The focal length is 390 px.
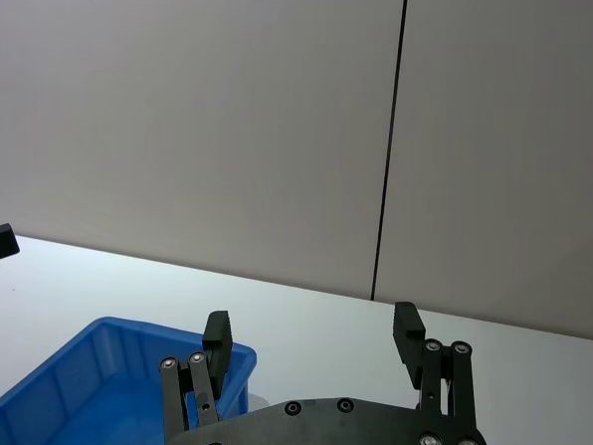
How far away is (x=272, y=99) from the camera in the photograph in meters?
0.52

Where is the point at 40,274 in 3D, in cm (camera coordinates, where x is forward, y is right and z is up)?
(61.6, -40.3, -8.2)

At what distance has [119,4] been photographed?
1.733 ft

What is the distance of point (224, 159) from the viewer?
57.2 centimetres

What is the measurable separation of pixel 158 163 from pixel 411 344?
1.775ft

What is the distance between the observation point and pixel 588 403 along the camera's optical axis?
0.41 metres

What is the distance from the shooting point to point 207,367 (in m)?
0.15

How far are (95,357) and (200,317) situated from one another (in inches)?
6.07

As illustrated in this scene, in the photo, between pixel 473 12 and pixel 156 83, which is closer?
pixel 473 12

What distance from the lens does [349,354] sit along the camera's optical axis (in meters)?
0.47

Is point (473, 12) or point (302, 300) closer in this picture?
point (473, 12)

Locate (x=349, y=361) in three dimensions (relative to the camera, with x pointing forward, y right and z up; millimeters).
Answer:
(462, 63, -165)

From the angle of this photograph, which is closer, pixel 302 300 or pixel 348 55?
pixel 348 55

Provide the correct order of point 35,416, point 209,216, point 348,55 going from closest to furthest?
point 35,416, point 348,55, point 209,216

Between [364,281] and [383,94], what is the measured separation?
264 mm

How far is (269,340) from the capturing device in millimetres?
493

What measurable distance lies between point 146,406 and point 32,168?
50.8 centimetres

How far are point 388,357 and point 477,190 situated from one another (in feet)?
0.76

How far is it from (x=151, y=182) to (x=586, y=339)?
657 millimetres

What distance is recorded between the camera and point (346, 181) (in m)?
0.53

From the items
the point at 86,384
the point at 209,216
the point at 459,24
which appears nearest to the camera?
the point at 86,384

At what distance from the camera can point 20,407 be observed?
0.32m

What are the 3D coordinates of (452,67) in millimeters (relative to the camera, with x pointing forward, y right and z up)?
(439, 177, 176)
